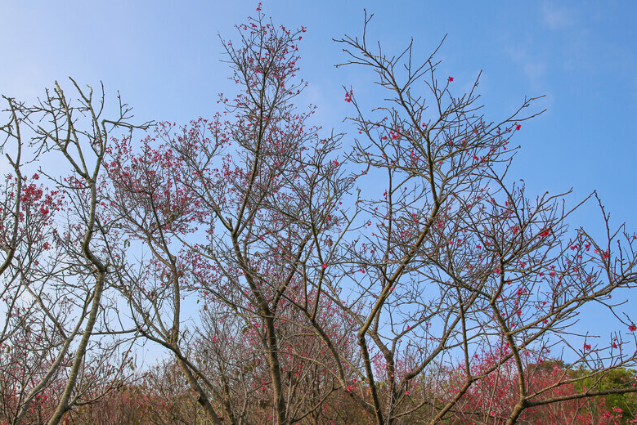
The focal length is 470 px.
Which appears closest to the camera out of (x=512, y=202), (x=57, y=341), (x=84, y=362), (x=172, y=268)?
(x=512, y=202)

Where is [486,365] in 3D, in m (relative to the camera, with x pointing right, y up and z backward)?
(2.52, -2.32, -7.24)

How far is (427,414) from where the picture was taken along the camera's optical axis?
919cm

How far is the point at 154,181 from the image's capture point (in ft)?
22.6

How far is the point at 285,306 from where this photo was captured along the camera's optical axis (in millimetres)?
6041

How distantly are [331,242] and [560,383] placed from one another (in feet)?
7.07

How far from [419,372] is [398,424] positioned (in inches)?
140

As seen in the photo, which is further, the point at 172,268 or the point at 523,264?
the point at 172,268

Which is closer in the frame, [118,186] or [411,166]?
[411,166]

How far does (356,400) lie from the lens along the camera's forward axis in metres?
4.36

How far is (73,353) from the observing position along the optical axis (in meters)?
4.72

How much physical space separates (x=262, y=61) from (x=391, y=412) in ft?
14.8

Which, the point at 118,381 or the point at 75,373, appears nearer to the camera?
the point at 75,373

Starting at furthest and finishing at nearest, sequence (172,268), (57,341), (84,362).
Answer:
(172,268), (84,362), (57,341)

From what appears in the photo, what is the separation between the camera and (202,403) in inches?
216

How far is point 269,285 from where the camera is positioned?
16.2 feet

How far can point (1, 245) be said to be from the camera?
3808 millimetres

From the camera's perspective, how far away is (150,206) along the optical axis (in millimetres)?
6636

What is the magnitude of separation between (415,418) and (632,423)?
464 cm

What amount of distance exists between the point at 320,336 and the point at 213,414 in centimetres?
240

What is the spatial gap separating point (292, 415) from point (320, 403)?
1.36 ft

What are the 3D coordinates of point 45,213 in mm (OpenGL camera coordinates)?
(-2531, -11, -4240)

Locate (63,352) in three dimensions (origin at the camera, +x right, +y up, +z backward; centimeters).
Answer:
(-149, -82, -264)
